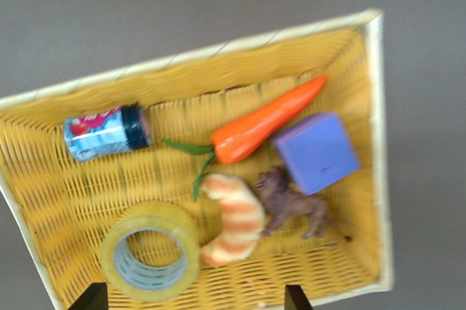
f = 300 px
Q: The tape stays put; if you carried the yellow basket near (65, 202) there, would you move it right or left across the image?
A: right
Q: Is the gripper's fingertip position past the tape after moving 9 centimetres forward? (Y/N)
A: N
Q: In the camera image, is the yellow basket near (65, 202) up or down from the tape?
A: up
